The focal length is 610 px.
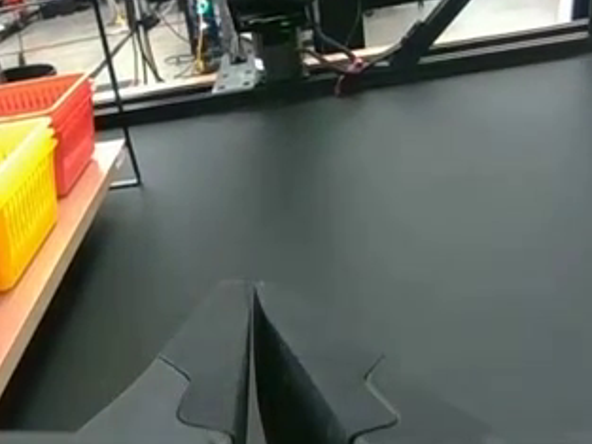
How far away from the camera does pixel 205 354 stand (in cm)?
7.5

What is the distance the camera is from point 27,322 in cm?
31.9

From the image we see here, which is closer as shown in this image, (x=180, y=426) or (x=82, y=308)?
(x=180, y=426)

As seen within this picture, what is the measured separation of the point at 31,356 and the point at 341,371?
11.44 inches

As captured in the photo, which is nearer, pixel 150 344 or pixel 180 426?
pixel 180 426

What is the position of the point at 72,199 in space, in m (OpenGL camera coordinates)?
(-0.167, 0.017, -0.439)

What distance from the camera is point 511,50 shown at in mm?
558

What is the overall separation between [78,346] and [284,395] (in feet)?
0.869

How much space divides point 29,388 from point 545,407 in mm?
232

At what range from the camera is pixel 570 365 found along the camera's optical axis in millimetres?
267

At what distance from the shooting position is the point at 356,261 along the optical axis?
0.345m

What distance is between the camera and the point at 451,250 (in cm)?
34.3

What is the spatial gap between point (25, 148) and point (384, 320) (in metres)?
0.238

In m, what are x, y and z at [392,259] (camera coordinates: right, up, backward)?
(0.050, -0.020, -0.343)

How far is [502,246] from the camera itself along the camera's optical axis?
1.112 feet

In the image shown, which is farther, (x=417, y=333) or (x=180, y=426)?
(x=417, y=333)

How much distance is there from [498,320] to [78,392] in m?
0.199

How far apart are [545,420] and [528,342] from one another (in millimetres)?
41

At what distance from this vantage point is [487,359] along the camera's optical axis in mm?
276

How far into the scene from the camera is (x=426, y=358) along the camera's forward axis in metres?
0.281

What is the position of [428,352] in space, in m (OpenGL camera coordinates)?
(0.056, -0.057, -0.283)
